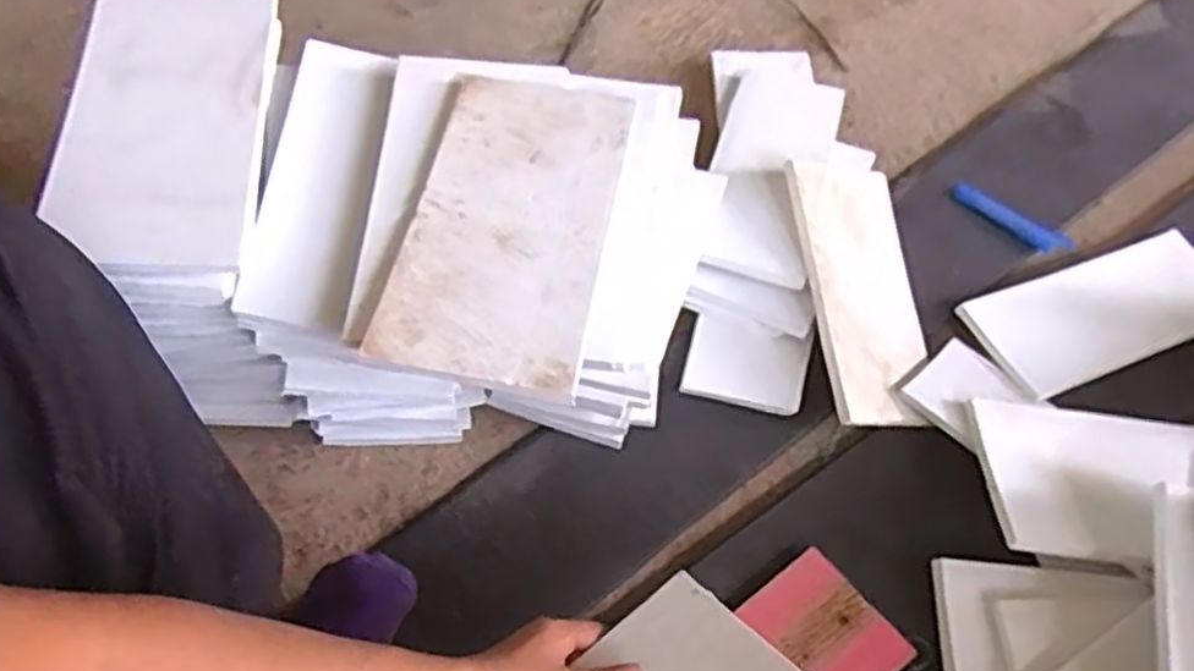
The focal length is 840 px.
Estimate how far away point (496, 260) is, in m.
0.597
